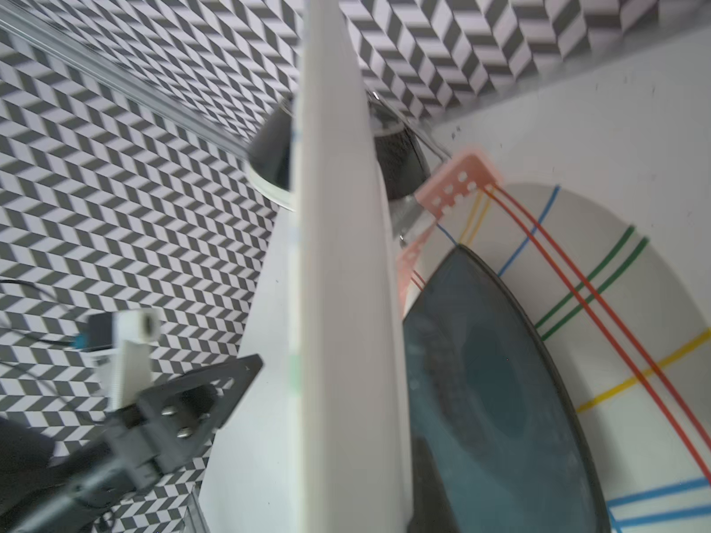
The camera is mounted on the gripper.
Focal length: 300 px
Please report the distance between the lens and the spot at [464, 160]. Use a full sentence. The range from the camera to the spot at [464, 160] is 230 millimeters.
Who's closer to the camera, the spot at [52, 143] or the spot at [497, 234]? Use a full sentence. The nearer to the camera, of the spot at [52, 143] and the spot at [497, 234], is the spot at [497, 234].
How far back from the lens is the spot at [586, 45]? Tell me briefly. The depth of the spot at [586, 45] is 275 millimeters.
Looking from the camera, how much further away is the spot at [75, 175] than the spot at [241, 373]? Use a full sentence. With the spot at [241, 373] set to zero depth, the spot at [75, 175] sits at 307 millimeters.
Depth estimate for the spot at [83, 78], please. Use a full sentence. In this image, the depth of the spot at [83, 78] is roughly 565 millimeters.
What is the direct line distance between the spot at [83, 78] and the spot at [241, 373]? Use a full sentence. The distance from the spot at [83, 78] to the spot at [241, 373] is 634 millimeters.
